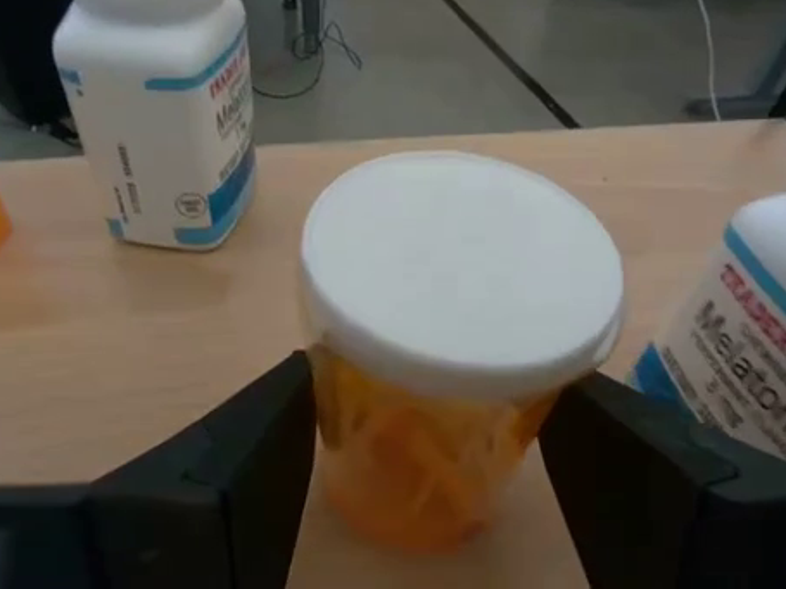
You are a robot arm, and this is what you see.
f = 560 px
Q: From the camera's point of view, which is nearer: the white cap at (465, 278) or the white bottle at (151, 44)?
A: white cap
